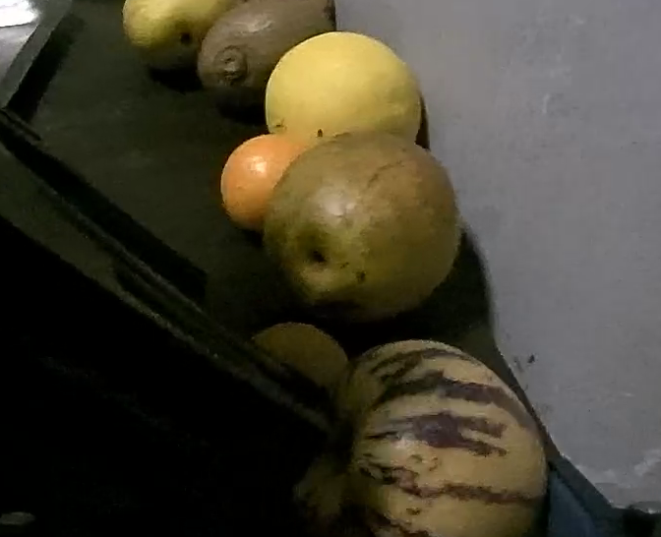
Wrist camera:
How far are point column 449, row 320 and the striped melon at column 437, row 468 from each other in mm? Answer: 110
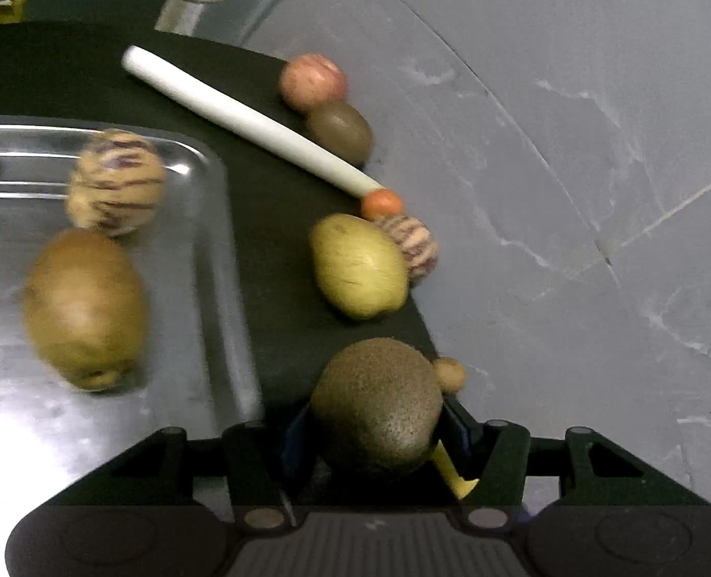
How far are the grey wall at column 603, row 165 and the metal tray at column 208, row 227 from each other in mm? Answer: 229
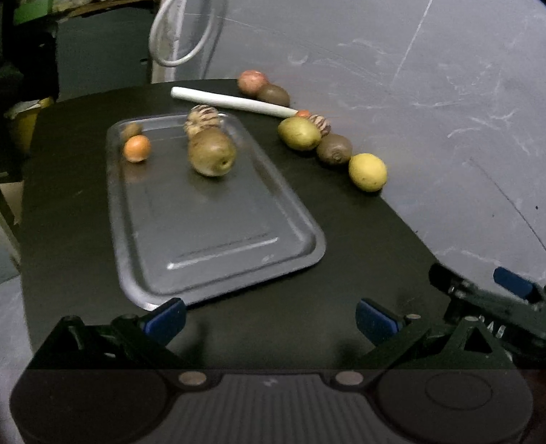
How far are point column 115, row 176 and the tray at column 211, row 238 from each other in mm? Answer: 132
